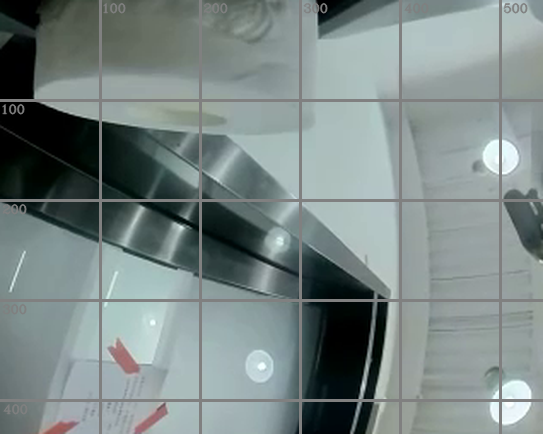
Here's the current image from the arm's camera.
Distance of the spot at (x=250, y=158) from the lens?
roughly 40.8 centimeters

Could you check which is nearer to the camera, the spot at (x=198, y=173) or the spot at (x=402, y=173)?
the spot at (x=198, y=173)

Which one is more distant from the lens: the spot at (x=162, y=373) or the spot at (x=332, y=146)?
the spot at (x=332, y=146)

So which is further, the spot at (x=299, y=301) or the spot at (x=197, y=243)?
the spot at (x=299, y=301)

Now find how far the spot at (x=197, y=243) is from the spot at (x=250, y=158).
roughly 28.3 centimeters

